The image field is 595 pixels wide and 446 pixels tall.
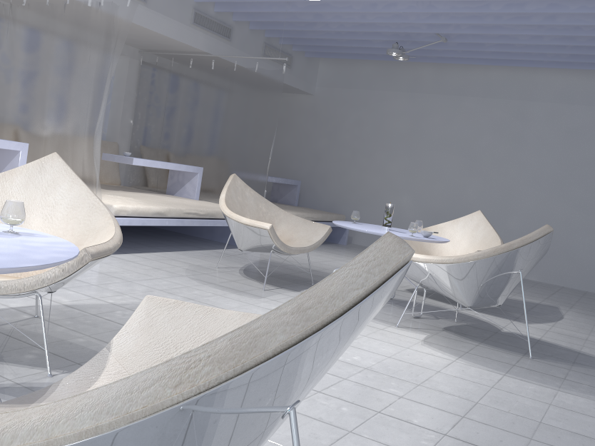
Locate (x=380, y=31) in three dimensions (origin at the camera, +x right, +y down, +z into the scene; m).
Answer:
(0.88, -2.03, 6.65)

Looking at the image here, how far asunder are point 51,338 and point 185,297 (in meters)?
1.22

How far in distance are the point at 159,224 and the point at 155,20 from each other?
2.23 meters

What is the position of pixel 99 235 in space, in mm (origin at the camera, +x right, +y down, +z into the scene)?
(-798, 52, 2541)

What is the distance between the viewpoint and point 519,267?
3.63 metres

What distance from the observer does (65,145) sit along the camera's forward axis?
477 centimetres

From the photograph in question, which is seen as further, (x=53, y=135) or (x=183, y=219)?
(x=183, y=219)

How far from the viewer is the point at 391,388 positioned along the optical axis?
2666 millimetres

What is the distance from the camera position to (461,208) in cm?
808

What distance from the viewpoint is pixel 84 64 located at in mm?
4714

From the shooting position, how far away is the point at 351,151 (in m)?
8.83

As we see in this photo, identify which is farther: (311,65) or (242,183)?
(311,65)

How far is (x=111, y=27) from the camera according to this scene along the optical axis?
14.9ft

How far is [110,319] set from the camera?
9.98 feet

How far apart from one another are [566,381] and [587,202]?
4.73 meters

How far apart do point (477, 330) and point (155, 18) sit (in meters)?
4.19

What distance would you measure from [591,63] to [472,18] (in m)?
1.96

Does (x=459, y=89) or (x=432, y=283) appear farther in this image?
(x=459, y=89)

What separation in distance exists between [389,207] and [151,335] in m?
3.16

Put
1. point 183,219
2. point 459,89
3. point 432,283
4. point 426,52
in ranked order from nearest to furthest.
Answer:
1. point 432,283
2. point 183,219
3. point 426,52
4. point 459,89

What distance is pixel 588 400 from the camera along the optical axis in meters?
2.95

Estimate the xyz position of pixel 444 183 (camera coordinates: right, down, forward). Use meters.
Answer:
(1.89, -0.52, 8.19)

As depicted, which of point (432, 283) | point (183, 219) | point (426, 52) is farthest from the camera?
point (426, 52)
